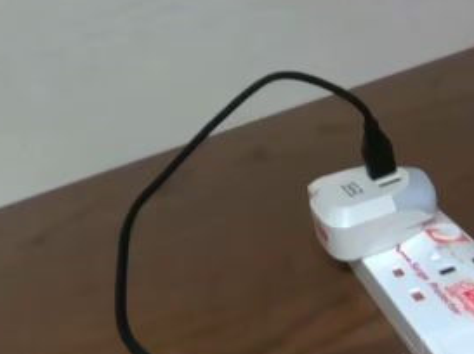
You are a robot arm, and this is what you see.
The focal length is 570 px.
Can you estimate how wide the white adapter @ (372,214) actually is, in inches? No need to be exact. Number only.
3
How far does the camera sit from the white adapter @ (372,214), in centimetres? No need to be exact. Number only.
32
